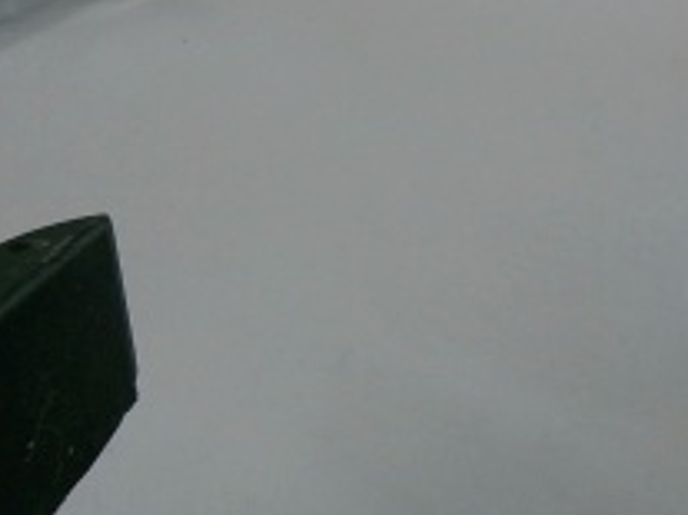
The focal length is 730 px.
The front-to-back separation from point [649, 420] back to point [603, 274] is 3.7 centimetres.
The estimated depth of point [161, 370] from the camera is 20.2 centimetres.
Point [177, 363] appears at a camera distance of 20.2 centimetres.
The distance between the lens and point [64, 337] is 7.8 centimetres.
